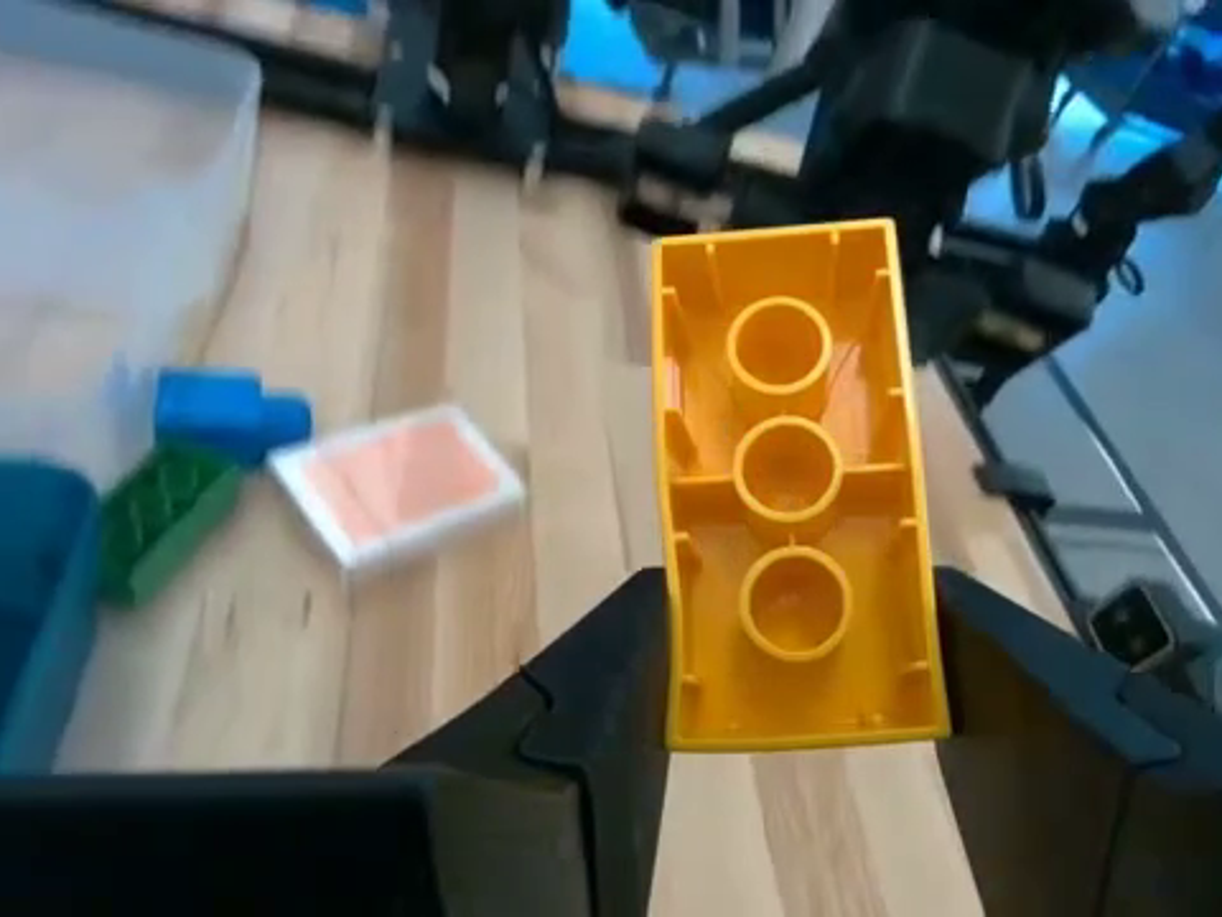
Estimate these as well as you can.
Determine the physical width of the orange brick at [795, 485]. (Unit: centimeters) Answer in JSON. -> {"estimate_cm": 3.2}
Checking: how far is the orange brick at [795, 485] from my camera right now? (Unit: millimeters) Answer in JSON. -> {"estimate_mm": 107}
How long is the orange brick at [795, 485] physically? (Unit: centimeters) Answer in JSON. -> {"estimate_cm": 6.5}
